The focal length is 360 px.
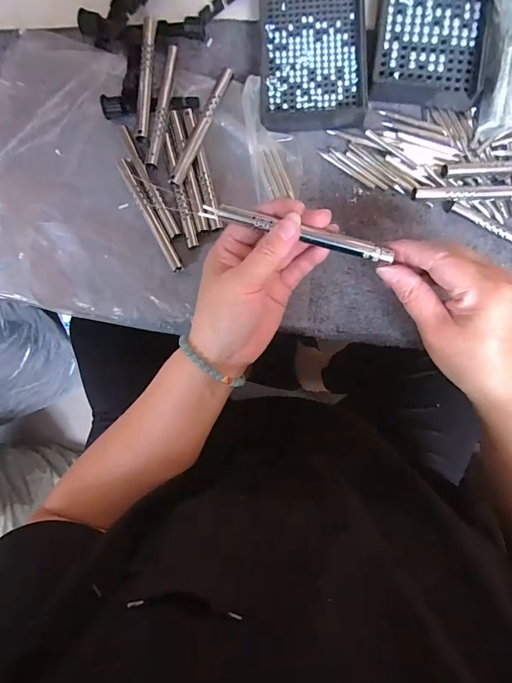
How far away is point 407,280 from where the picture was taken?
0.244 metres

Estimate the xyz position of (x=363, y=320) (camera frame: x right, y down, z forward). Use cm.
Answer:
(9.4, -1.8, 31.9)

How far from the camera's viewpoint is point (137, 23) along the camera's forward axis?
1.053 ft

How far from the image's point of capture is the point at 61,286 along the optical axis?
32.5 cm

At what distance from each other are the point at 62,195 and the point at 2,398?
1.894 ft

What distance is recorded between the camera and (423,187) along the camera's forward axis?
1.039 feet

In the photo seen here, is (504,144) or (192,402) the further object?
(504,144)

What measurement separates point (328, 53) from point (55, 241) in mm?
289

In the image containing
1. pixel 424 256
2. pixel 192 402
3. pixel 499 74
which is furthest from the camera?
pixel 499 74

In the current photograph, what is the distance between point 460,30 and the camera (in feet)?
1.010

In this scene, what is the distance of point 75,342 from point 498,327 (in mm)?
531

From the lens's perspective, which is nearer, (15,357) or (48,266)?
(48,266)

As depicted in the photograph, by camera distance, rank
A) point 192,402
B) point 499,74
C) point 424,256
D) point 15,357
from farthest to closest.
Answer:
1. point 15,357
2. point 499,74
3. point 192,402
4. point 424,256

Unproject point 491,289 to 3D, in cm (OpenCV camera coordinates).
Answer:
(13.6, -3.0, 21.1)

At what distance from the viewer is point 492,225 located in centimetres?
31.3

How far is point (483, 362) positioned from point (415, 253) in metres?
0.081

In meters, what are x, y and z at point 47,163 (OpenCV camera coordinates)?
(-0.187, -0.160, 0.327)

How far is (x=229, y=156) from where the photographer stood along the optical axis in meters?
0.328

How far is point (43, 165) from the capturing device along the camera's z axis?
12.86 inches

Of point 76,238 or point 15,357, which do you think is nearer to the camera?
point 76,238

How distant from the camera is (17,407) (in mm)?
797

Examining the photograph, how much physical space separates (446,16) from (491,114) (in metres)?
0.093

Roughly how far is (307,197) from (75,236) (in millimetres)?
211
